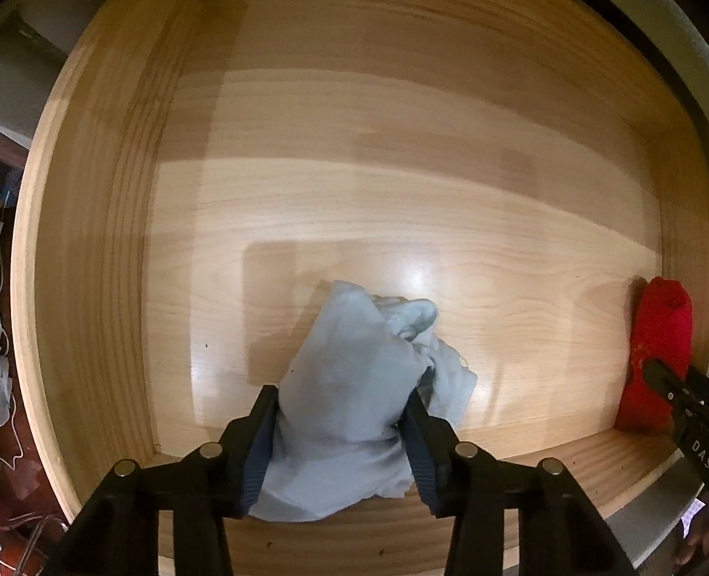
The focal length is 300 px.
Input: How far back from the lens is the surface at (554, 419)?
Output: About 5.8 inches
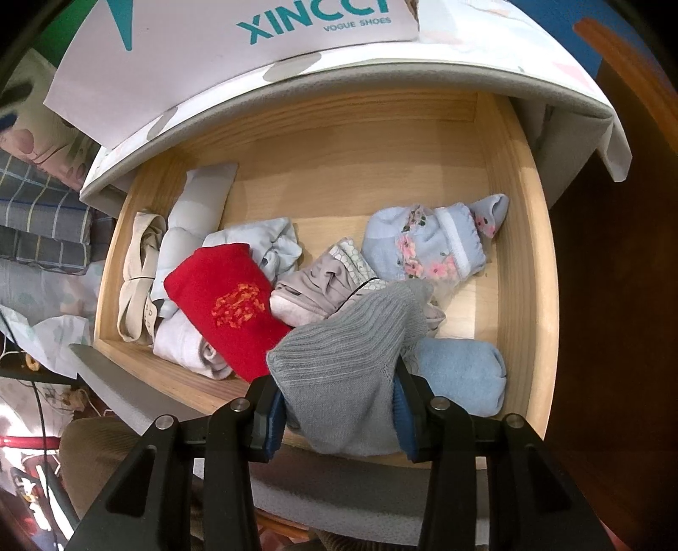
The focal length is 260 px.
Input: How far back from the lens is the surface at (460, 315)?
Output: About 6.8 inches
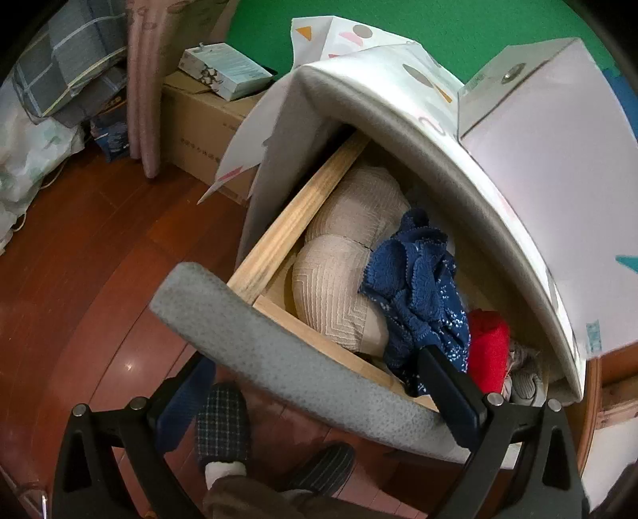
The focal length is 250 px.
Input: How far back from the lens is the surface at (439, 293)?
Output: About 4.5 inches
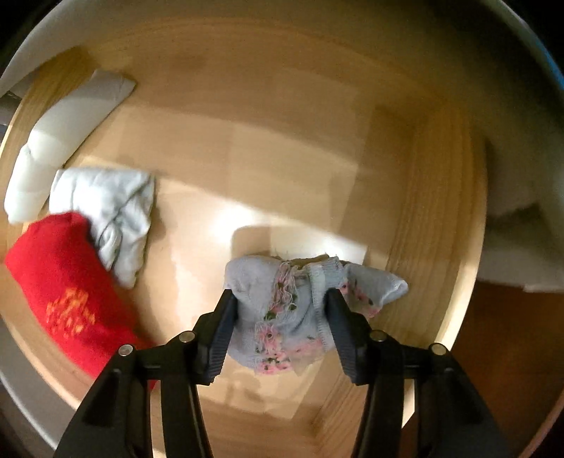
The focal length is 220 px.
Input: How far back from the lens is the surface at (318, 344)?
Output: About 4.2 inches
